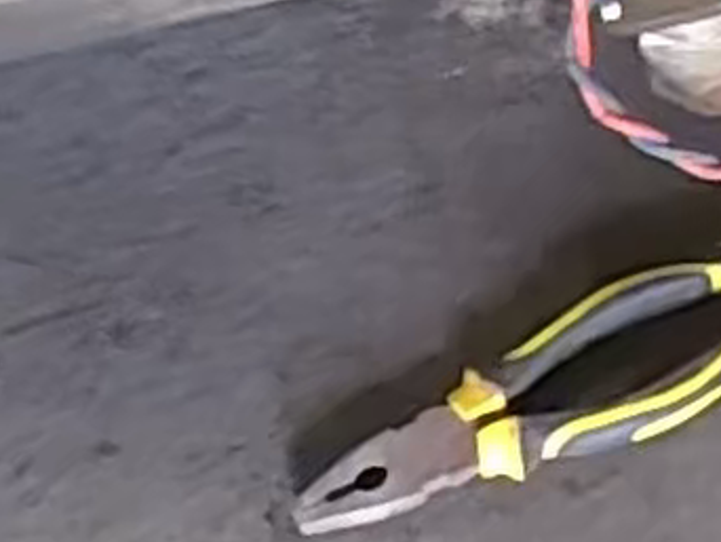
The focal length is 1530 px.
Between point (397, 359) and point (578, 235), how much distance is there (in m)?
0.084

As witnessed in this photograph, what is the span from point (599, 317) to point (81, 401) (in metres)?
0.200

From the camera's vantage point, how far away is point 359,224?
60.6 centimetres

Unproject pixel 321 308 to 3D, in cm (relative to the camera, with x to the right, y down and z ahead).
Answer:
(-1.5, 1.5, 59.5)

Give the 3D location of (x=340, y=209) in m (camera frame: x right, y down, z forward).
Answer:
(-0.008, -0.024, 0.609)

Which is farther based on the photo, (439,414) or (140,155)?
(140,155)

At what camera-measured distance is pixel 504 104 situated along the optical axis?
62.2cm

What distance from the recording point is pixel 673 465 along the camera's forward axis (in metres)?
0.554

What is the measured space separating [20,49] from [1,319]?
114mm

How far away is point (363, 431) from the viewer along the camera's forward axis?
57.4cm

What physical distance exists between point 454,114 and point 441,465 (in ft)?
0.499

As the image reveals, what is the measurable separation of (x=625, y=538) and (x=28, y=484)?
0.224m

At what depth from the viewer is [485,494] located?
559 millimetres

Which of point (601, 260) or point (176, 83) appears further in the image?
point (176, 83)

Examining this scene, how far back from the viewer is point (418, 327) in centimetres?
58.8

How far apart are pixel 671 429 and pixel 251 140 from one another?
20.7cm

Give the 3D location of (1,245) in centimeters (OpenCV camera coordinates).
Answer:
(-14.1, -0.9, 62.7)

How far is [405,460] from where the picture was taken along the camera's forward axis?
54.9 centimetres

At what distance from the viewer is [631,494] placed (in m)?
0.553

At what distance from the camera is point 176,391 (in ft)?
1.945
